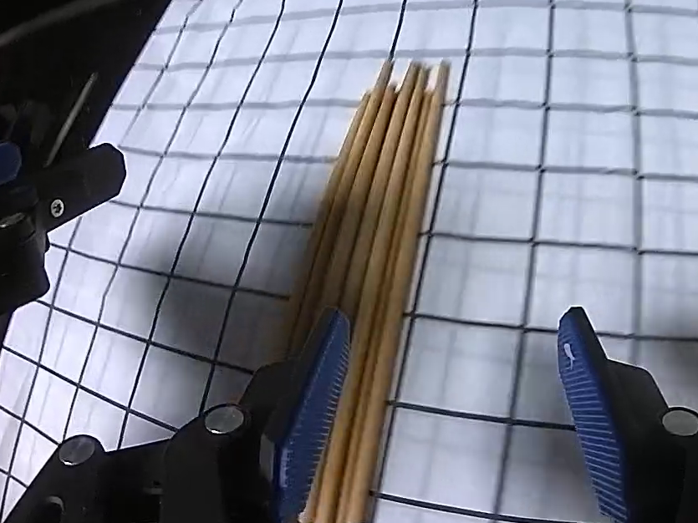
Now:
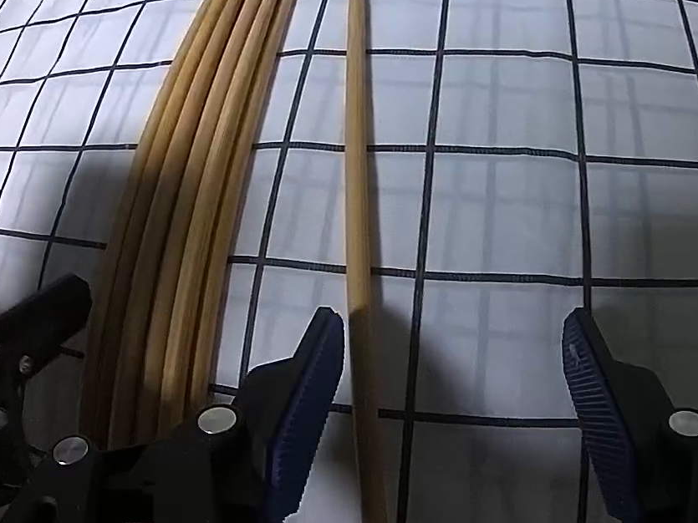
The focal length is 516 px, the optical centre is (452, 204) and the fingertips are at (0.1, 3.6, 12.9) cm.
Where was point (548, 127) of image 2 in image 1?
[616, 228]
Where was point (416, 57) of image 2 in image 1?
[522, 171]
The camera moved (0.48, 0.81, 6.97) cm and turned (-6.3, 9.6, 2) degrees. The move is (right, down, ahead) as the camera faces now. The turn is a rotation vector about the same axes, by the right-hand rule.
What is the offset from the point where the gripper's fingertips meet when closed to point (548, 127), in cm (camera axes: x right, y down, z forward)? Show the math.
Same point in image 1: (616, 228)
Lens distortion: too large to triangulate
Depth by eye ≈ 15.8 cm
Right of the camera = (x - centre x) × depth / focal length = (548 - 452) × 15.8 / 516 = 2.9 cm
Down from the camera = (y - centre y) × depth / focal length = (127 - 204) × 15.8 / 516 = -2.4 cm
From the fingertips = (right, down, depth) - fingertips = (2.9, -2.4, 15.8) - (0.1, 3.6, 12.9) = (2.8, -6.0, 2.9) cm
If I closed now, would that point be between the fingertips? no
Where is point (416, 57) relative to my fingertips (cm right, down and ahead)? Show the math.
Same point in image 1: (522, 171)
Lens distortion: too large to triangulate
Depth by eye ≈ 17.1 cm
Right of the camera = (x - centre x) × depth / focal length = (416 - 452) × 17.1 / 516 = -1.2 cm
Down from the camera = (y - centre y) × depth / focal length = (57 - 204) × 17.1 / 516 = -4.9 cm
From the fingertips = (right, down, depth) - fingertips = (-1.2, -4.9, 17.1) - (0.1, 3.6, 12.9) = (-1.3, -8.5, 4.2) cm
If I closed now, would that point be between the fingertips? no
